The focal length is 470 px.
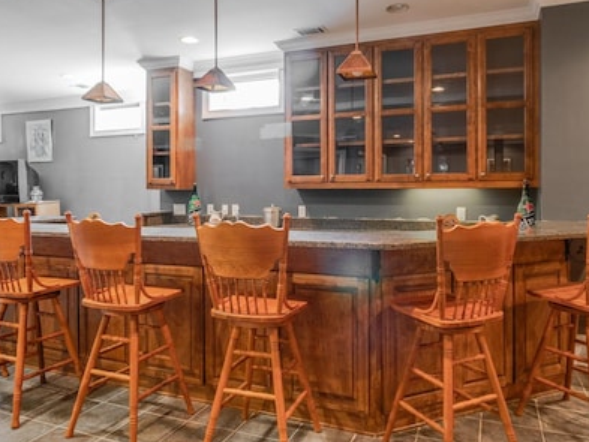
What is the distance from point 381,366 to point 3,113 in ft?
25.3

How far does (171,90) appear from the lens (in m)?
4.86

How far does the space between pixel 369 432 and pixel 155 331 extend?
1317 mm

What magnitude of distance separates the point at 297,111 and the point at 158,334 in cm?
240

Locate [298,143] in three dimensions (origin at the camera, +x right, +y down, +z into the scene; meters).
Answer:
(0.05, -0.73, 4.30)

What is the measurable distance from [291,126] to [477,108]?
163 cm

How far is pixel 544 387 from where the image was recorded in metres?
2.69

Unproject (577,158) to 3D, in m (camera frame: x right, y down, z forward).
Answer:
(2.00, -0.45, 3.22)

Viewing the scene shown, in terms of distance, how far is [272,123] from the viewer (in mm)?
4761

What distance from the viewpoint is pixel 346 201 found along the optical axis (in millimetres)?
4398

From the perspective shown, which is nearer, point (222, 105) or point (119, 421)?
point (119, 421)

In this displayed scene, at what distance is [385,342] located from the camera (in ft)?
7.51

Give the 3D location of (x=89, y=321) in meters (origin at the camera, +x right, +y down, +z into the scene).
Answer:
(-1.27, 0.62, 2.96)

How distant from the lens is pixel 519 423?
7.91 feet

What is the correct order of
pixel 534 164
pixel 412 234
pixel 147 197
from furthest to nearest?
pixel 147 197 → pixel 534 164 → pixel 412 234

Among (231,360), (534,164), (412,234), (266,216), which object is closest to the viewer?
(231,360)

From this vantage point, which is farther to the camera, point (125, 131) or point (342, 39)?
point (125, 131)

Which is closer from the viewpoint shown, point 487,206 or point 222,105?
point 487,206

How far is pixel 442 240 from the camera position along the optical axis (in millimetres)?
1859

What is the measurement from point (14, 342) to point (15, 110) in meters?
5.41

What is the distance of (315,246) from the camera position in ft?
7.20

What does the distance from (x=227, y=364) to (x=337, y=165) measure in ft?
7.98

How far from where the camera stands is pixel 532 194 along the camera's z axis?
3697 millimetres
